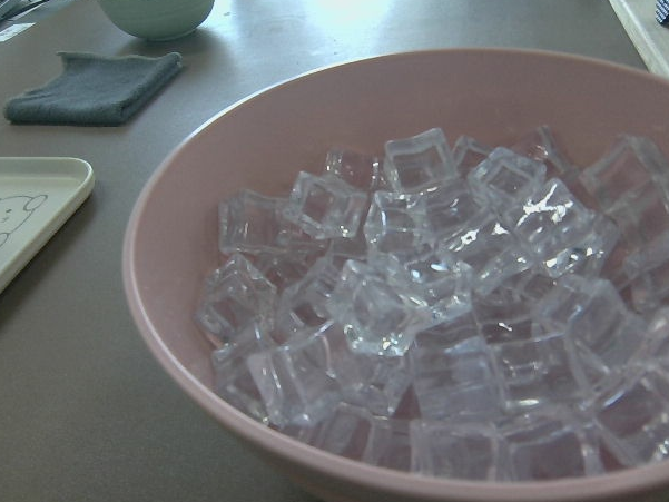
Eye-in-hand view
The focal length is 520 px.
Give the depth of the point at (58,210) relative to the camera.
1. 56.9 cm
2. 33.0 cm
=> 2.
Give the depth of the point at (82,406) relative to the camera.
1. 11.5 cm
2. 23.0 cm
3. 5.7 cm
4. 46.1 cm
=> 2.
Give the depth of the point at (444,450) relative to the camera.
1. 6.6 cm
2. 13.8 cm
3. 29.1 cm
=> 2.
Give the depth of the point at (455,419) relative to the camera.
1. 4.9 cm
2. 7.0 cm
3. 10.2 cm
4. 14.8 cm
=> 4.
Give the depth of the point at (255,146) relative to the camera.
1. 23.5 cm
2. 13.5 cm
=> 1.
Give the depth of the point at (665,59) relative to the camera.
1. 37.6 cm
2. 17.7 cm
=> 1.
